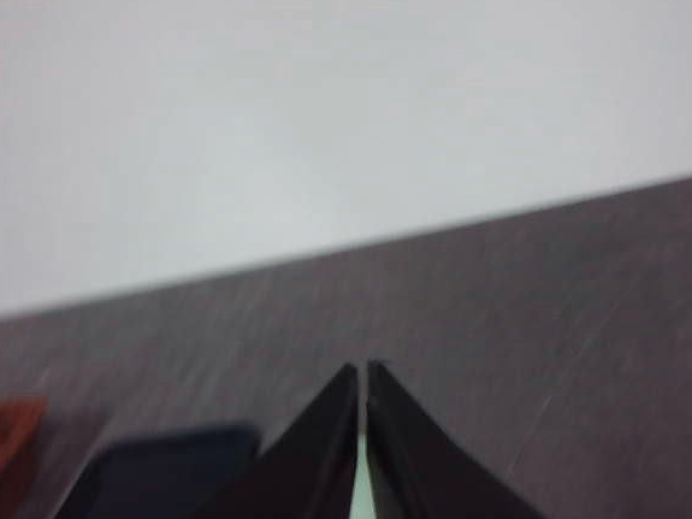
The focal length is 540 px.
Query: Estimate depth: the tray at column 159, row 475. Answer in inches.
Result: 19 in
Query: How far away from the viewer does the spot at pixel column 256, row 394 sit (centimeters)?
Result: 54 cm
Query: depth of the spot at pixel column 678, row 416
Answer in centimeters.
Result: 38 cm
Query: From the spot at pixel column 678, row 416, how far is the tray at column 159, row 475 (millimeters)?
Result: 414 mm
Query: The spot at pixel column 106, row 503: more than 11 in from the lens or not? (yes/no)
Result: yes
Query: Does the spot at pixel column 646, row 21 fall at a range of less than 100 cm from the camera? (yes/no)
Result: yes
